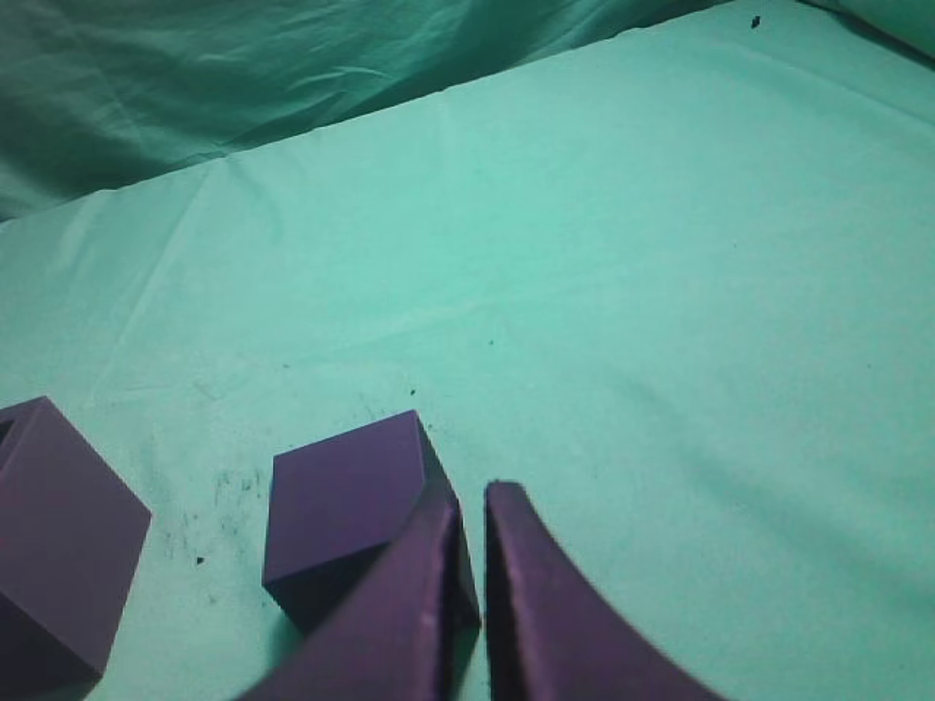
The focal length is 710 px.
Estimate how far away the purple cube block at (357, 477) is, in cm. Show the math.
Actual span ≈ 6.8 cm
Edges: (263, 575), (416, 416)
Span in the image = √((416 − 263)² + (575 − 416)²) = 221 px
Distance from the camera = focal length × actual span ÷ span in the image = 710 × 6.8 ÷ 221 = 21.8 cm
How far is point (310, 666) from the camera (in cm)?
6.7
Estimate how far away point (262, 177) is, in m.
0.622
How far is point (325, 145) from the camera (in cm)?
64.1
